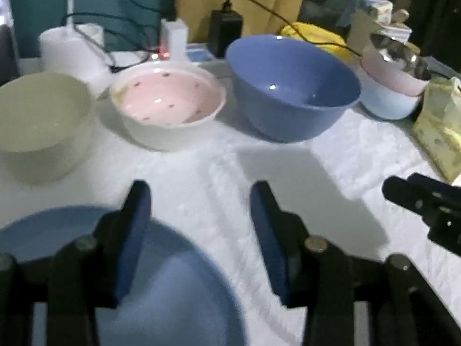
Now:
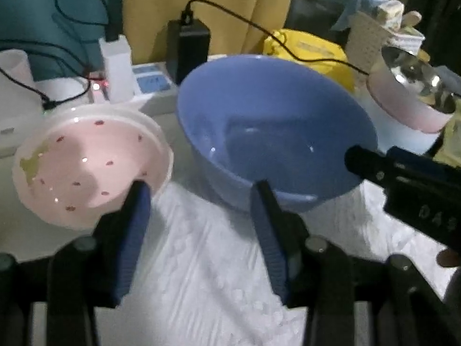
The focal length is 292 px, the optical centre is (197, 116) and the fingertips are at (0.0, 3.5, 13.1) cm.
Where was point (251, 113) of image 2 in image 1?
[273, 76]
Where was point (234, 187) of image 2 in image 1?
[269, 119]
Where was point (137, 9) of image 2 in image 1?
[187, 1]
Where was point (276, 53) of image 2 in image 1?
[292, 36]
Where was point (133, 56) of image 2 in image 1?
[188, 33]
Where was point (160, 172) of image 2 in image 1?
[212, 106]
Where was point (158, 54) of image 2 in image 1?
[201, 37]
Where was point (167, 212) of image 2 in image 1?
[214, 142]
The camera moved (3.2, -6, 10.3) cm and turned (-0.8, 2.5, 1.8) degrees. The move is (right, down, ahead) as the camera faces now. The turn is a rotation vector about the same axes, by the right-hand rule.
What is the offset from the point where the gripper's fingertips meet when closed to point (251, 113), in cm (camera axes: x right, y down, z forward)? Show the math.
Match in image 1: (273, 76)
Lens distortion: small
With the camera's turn undone = (273, 76) rotated by (0.8, -2.5, -1.8) degrees = (258, 70)
Parallax in y = 70 − 113 = -43 px
Pixels from centre = 70 − 116 = -46 px
Depth = (focal length × move down − pixels from centre × move ahead) ÷ parallax = (292 × (-6) − (-46) × 10.3) ÷ (-43) = (-1752 − (-473.8)) ÷ (-43) = -1278.2 ÷ (-43) = 29.7 cm
Right of the camera = (x − centre x) × depth ÷ focal length = (251 − 197) × 29.7 ÷ 292 = 5.5 cm
Down from the camera = (y − centre y) × depth ÷ focal length = (113 − 116) × 29.7 ÷ 292 = -0.3 cm
From the fingertips = (right, down, depth) − fingertips = (5.5, -0.3, 29.7) − (0.0, 3.5, 13.1) = (5.5, -3.8, 16.6) cm
Would the fingertips close on that exact spot? no
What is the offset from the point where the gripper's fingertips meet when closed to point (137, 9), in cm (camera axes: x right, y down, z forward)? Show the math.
Match in image 1: (187, 1)
Lens distortion: too large to triangulate
Depth ≈ 31.3 cm
Right of the camera ≈ -6.9 cm
Down from the camera ≈ -12.2 cm
From the fingertips = (right, down, depth) − fingertips = (-6.9, -12.2, 31.3) − (0.0, 3.5, 13.1) = (-6.9, -15.7, 18.2) cm
Would the fingertips close on that exact spot? no
